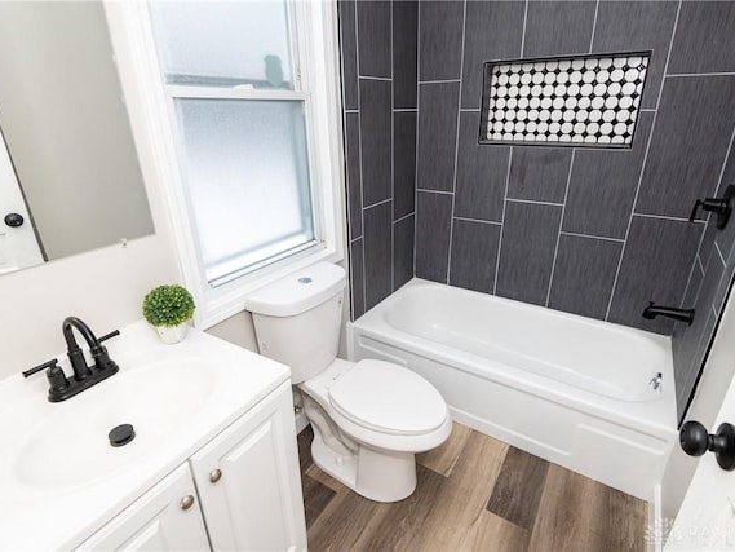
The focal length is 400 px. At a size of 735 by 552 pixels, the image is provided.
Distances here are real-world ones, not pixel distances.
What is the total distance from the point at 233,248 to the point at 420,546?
4.21ft

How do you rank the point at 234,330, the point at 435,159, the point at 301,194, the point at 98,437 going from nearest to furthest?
the point at 98,437
the point at 234,330
the point at 301,194
the point at 435,159

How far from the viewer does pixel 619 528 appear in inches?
58.7

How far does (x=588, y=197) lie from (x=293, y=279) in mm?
1427

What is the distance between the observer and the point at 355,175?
5.93ft

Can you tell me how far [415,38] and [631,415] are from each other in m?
1.96

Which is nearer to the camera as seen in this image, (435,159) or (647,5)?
(647,5)

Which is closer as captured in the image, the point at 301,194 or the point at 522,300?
the point at 301,194

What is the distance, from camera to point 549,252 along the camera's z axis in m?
2.09

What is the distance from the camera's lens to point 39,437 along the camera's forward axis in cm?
87

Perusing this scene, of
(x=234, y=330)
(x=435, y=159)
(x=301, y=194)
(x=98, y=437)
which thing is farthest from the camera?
(x=435, y=159)

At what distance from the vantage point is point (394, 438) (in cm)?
140

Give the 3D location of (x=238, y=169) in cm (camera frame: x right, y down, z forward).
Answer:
(-47, -38, 148)

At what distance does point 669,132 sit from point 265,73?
1627 mm

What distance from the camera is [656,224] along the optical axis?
5.82 ft

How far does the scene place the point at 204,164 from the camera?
1356 millimetres

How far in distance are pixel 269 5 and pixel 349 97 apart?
419mm

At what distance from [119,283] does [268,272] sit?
553 millimetres

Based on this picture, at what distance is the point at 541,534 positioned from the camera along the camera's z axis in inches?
58.3

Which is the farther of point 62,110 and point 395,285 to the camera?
point 395,285

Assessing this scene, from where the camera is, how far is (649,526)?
4.87 feet

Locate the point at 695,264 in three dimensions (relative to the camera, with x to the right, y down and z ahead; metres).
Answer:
(1.42, -0.05, 1.72)

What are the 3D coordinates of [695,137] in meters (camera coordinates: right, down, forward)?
(1.31, -0.55, 1.60)
